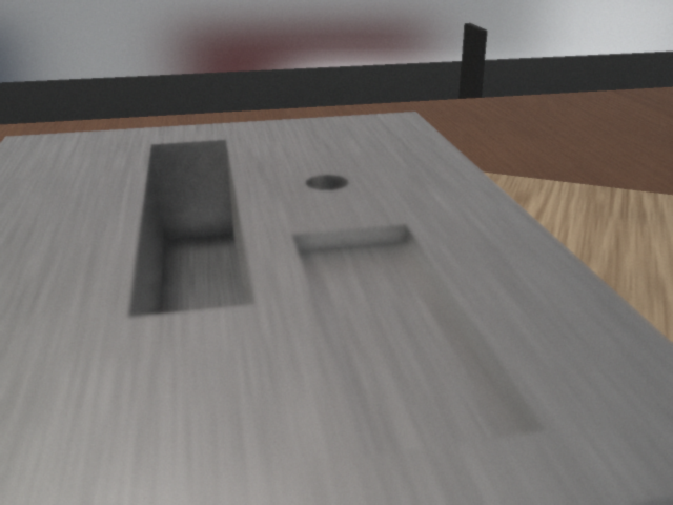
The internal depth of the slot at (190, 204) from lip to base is 2.6 cm.
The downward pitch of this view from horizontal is 27 degrees.
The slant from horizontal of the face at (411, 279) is 0 degrees.
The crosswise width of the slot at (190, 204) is 1.8 cm.
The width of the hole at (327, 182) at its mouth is 0.9 cm.
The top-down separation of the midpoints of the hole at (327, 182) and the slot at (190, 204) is 2.9 cm.
